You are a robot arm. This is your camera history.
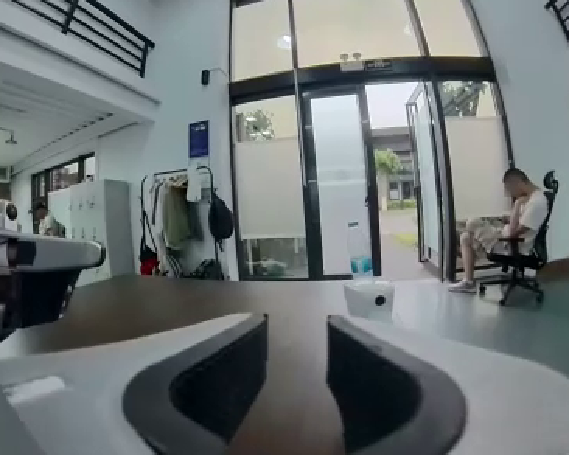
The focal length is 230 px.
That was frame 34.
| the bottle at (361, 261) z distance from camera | 69 cm |
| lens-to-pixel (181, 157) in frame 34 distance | 266 cm |
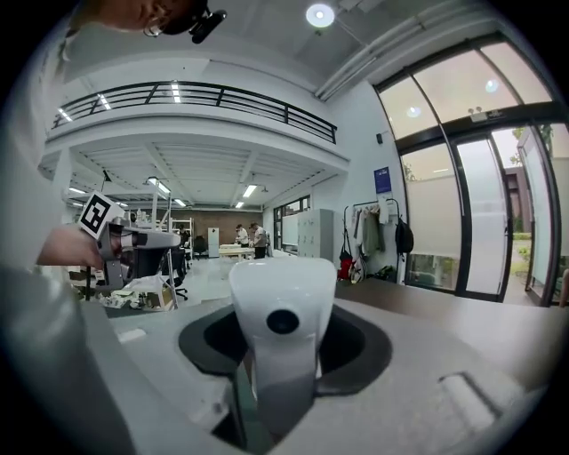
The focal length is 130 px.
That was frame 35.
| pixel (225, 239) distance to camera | 571 cm |
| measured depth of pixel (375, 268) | 206 cm |
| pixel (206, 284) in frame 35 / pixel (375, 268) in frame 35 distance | 360 cm |
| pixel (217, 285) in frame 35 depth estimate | 287 cm |
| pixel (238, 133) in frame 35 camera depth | 156 cm |
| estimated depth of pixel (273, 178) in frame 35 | 357 cm |
